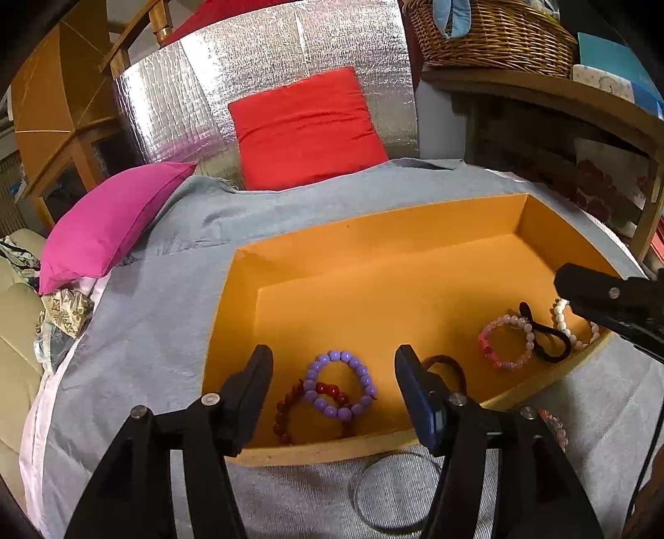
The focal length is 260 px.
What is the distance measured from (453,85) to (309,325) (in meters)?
0.810

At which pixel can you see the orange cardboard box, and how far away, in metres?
(374, 253), 0.278 metres

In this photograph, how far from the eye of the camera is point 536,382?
4.20 inches

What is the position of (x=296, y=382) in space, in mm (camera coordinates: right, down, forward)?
(-29, 81, 197)

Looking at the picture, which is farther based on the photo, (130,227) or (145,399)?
(130,227)

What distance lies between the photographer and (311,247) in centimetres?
26.4

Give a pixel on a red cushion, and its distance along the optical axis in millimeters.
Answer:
(305, 129), 605 millimeters

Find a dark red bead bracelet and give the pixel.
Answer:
(291,409)

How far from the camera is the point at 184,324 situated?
283 millimetres

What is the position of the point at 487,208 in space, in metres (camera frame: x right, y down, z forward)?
(0.184, -0.091, 0.251)

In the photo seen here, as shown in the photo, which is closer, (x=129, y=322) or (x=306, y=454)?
(x=306, y=454)

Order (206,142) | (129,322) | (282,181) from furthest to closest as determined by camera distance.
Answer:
(206,142) → (282,181) → (129,322)

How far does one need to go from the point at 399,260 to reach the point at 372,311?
79mm

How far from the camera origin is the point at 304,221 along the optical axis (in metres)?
0.402

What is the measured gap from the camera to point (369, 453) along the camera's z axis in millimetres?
139

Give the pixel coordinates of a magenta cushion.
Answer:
(108, 222)

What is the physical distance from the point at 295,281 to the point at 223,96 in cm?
75.1

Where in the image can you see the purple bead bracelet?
(340, 384)

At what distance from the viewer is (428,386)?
81mm

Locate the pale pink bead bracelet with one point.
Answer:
(504,342)

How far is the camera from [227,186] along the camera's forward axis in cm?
52.0

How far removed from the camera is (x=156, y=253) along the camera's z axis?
404 mm

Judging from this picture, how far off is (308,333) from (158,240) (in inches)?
15.30
